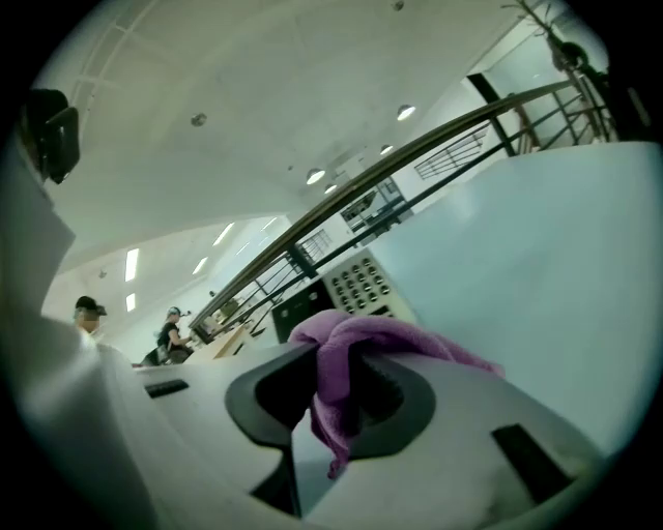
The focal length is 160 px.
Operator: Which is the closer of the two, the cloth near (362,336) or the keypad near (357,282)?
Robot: The cloth.
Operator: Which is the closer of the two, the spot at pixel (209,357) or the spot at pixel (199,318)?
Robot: The spot at pixel (209,357).
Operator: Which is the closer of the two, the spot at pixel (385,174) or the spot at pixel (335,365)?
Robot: The spot at pixel (335,365).
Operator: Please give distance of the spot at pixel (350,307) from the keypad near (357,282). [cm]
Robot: 2.8 centimetres.
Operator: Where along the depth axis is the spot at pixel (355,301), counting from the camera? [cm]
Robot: 15.5 centimetres.
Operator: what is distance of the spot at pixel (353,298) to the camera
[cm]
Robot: 15.8 centimetres.
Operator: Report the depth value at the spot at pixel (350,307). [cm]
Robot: 15.5 centimetres.
